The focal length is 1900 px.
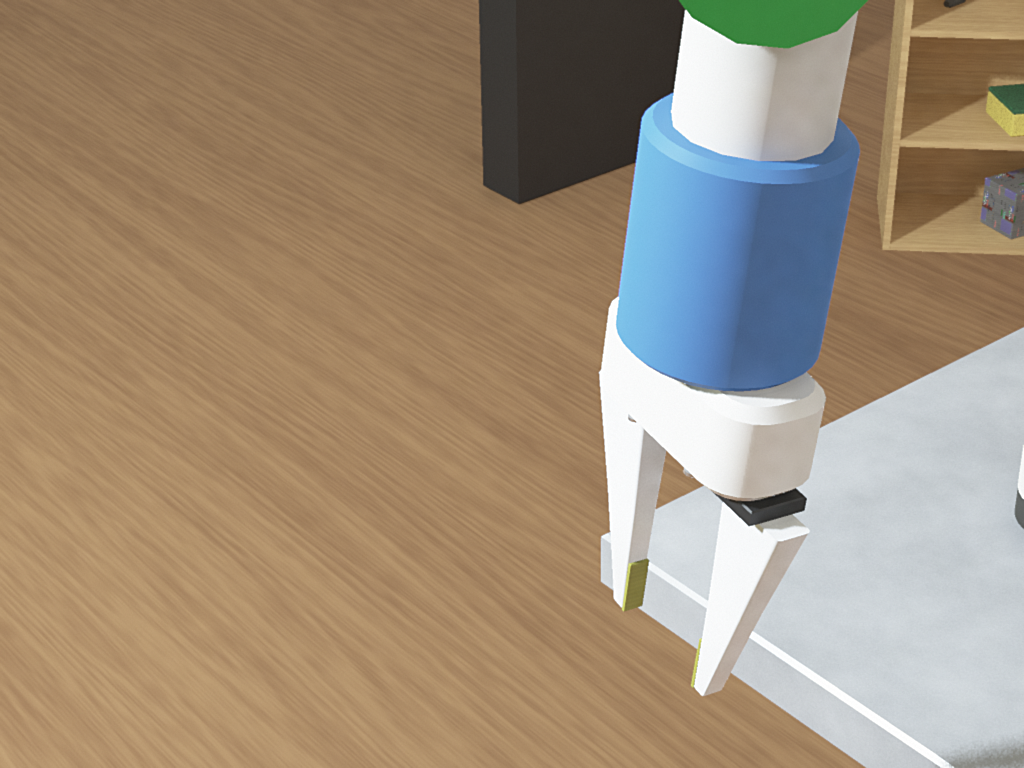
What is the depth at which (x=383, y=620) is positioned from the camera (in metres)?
1.875

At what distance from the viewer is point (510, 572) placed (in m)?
1.940

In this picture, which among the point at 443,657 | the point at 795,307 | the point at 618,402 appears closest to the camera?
the point at 795,307

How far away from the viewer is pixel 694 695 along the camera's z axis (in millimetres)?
1771

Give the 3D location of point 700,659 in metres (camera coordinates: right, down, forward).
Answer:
(0.065, 0.094, 0.652)

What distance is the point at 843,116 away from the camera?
2.943 meters

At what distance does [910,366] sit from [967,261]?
0.300 m

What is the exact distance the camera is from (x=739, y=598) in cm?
62.1

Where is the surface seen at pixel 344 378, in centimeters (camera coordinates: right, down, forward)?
(-20.1, -0.7, 228.0)

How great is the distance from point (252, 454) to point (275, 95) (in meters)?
1.065

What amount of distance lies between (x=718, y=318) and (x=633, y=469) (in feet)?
0.352

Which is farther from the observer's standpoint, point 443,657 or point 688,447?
point 443,657

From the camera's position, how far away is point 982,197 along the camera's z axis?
8.743 ft

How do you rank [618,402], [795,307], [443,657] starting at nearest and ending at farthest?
[795,307] → [618,402] → [443,657]

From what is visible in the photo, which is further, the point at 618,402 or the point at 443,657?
the point at 443,657

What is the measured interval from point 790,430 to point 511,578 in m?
1.362

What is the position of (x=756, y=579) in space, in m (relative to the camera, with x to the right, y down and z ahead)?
(0.078, 0.063, 0.609)

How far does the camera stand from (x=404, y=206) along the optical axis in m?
2.688

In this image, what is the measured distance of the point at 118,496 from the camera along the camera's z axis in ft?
6.791

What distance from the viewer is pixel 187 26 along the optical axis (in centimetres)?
332.9

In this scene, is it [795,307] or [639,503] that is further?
[639,503]

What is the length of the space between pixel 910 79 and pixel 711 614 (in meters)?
2.073

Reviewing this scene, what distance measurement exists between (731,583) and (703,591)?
0.760 feet
